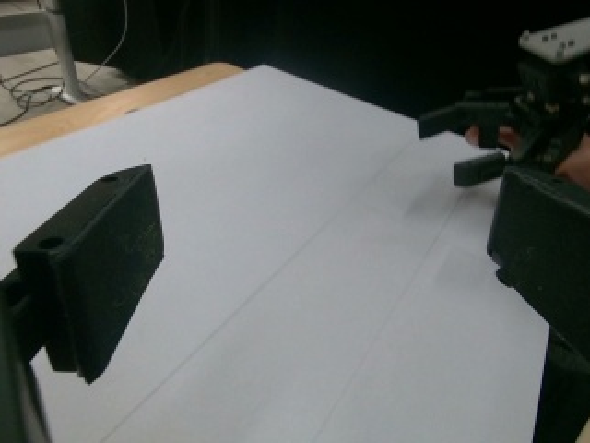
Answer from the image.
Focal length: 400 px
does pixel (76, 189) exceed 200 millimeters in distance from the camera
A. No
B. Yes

B

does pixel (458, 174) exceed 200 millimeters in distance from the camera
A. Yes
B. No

A

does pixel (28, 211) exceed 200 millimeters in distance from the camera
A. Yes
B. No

A

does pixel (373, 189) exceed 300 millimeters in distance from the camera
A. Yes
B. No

A

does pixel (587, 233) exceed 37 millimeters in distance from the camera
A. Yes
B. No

A

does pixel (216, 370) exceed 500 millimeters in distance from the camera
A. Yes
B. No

B

